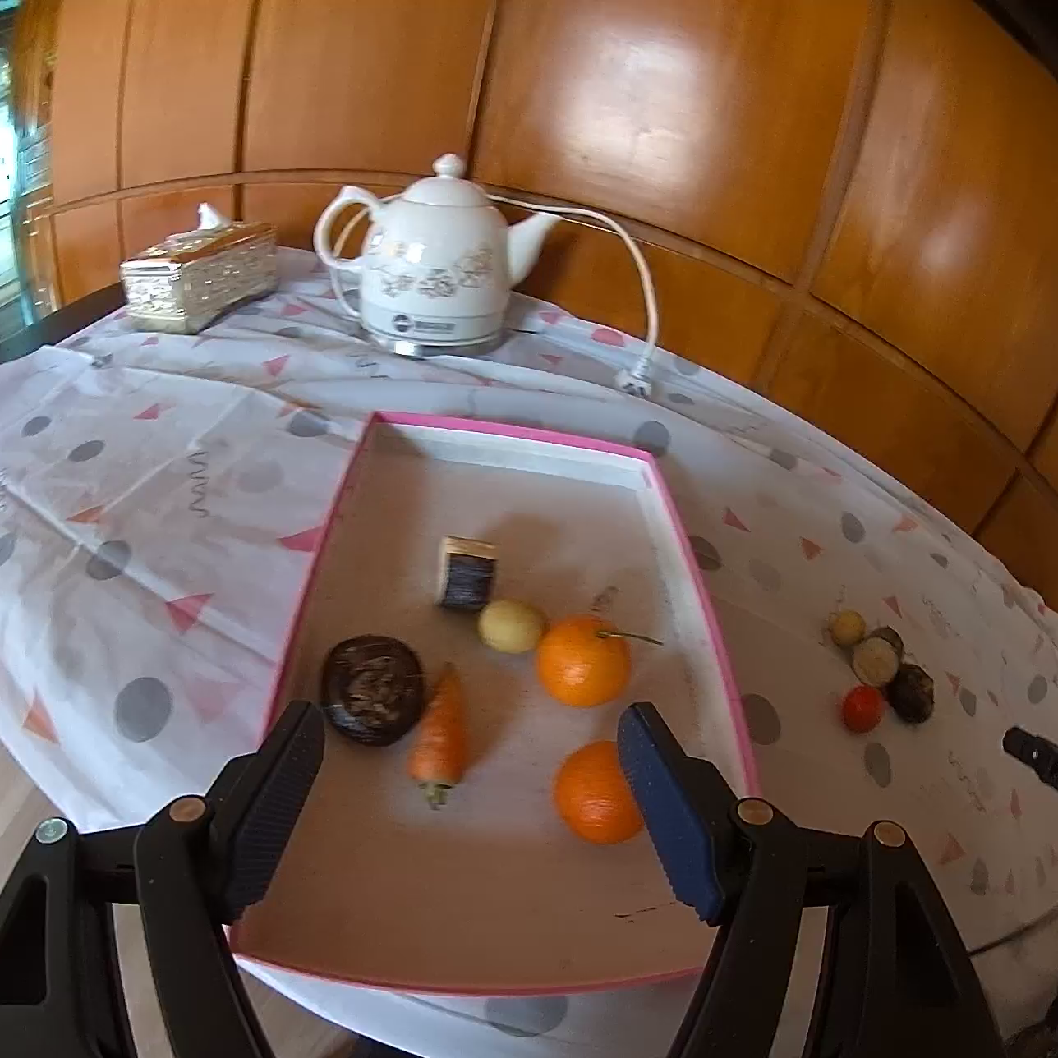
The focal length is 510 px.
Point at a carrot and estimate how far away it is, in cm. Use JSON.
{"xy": [443, 732], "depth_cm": 18.0}
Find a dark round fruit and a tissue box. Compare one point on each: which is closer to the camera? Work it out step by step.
Dark round fruit: at (373, 691), depth ≈ 18.2 cm
Tissue box: at (200, 276), depth ≈ 41.8 cm
Depths: 18.2 < 41.8
Closer to the camera: dark round fruit
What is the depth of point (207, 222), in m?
0.429
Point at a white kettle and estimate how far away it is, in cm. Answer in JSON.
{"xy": [437, 264], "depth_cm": 37.9}
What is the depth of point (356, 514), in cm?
27.7
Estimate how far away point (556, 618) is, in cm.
24.8
